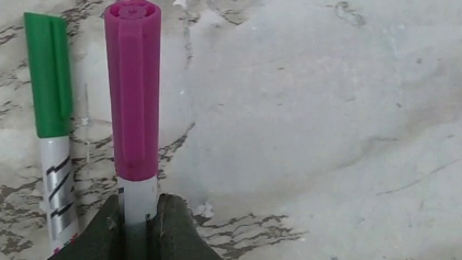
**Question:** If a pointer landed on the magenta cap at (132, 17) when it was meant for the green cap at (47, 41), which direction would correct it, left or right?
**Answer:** left

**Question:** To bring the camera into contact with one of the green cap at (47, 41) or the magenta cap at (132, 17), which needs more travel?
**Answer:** the green cap

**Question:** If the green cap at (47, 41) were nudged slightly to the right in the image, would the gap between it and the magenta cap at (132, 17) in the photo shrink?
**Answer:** yes

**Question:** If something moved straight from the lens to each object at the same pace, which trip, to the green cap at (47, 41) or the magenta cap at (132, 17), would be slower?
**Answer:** the green cap

